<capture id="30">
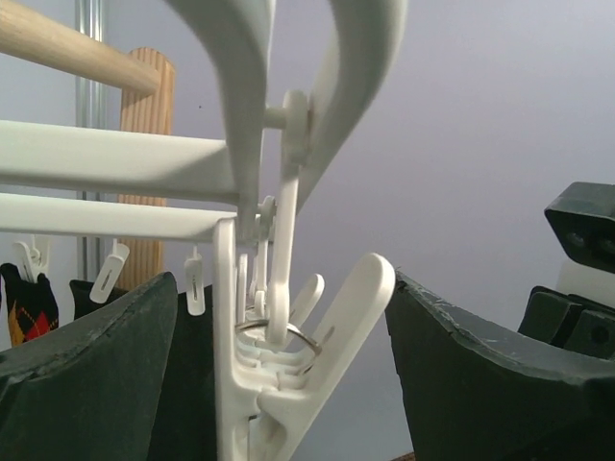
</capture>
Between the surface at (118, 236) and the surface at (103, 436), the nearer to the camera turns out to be the surface at (103, 436).
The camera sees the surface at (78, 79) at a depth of 62 centimeters.
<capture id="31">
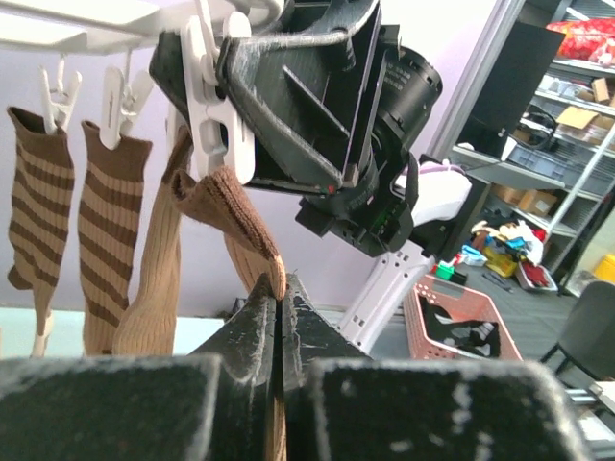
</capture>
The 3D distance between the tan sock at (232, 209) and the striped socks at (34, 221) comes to 29 centimeters.
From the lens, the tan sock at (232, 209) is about 12 centimeters away.
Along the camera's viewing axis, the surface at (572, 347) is 208 centimeters out.
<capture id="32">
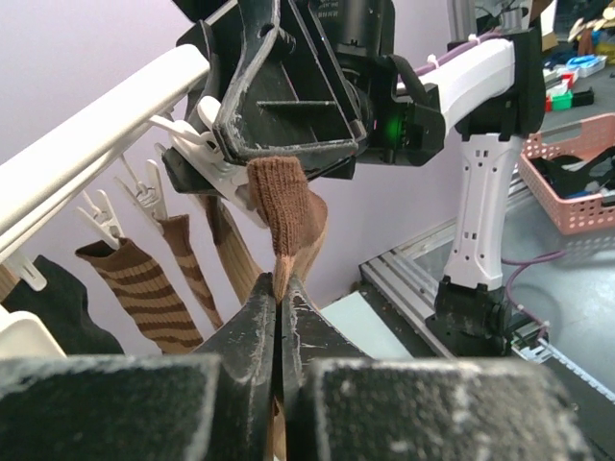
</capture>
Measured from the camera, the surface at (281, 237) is 13 centimeters away.
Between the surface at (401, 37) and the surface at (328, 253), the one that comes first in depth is the surface at (401, 37).
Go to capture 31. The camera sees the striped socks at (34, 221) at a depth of 33 centimeters.
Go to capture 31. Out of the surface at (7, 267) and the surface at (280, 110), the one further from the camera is the surface at (7, 267).
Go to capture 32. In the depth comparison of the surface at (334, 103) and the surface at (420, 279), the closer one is the surface at (334, 103).
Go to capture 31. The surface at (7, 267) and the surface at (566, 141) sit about 423 centimeters from each other.
